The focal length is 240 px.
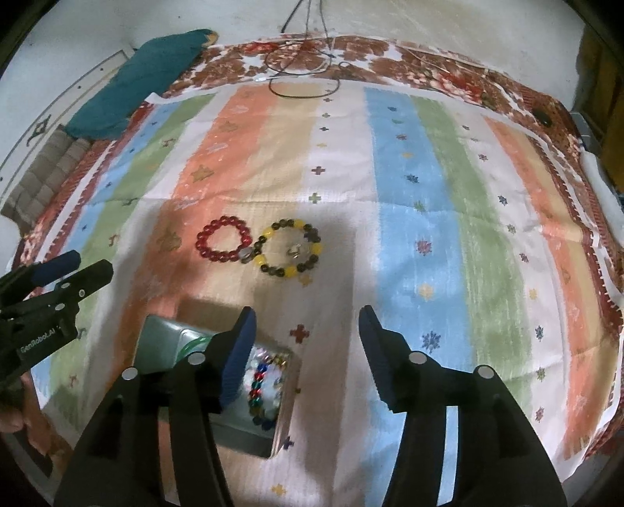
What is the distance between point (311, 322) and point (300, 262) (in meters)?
0.069

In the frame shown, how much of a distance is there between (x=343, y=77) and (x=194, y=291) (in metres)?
0.622

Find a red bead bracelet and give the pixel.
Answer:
(223,238)

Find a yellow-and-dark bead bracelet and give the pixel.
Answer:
[291, 251]

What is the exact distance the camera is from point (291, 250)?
0.276 meters

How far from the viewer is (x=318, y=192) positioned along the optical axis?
1.033ft

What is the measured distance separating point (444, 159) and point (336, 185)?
212 millimetres

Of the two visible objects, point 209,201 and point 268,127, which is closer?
point 209,201

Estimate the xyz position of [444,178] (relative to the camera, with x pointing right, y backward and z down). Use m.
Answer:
(0.211, -0.324, -0.121)

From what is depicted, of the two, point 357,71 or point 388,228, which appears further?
point 357,71

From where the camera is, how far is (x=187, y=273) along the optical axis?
0.865 feet

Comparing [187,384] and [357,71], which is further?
[357,71]

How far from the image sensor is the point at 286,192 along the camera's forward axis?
1.046ft

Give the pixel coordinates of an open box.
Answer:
(164,336)

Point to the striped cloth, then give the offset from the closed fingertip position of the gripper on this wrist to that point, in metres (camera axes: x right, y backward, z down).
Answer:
(343,188), offset (0.043, -0.187, -0.128)

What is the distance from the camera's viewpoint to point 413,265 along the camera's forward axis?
26.0cm

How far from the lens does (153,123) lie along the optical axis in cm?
46.6

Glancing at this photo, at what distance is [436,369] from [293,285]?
199 millimetres

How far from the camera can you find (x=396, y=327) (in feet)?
0.744

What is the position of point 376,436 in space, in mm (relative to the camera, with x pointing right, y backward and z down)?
(62, -175, 173)

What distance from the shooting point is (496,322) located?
219 mm
